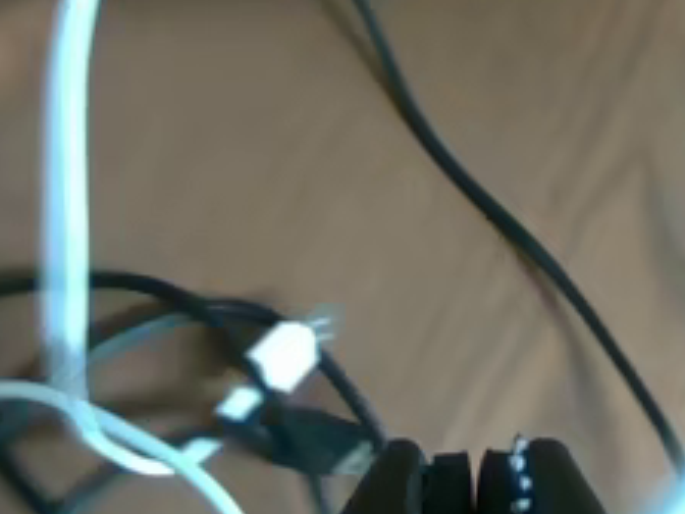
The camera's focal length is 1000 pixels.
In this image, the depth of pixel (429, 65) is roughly three hundred twenty-eight millimetres.
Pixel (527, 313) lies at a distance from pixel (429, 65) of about ninety millimetres.
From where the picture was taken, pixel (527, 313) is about two hundred ninety-nine millimetres away.
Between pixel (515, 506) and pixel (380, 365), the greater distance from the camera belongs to pixel (380, 365).
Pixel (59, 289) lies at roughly two hundred seventy-six millimetres from the camera.
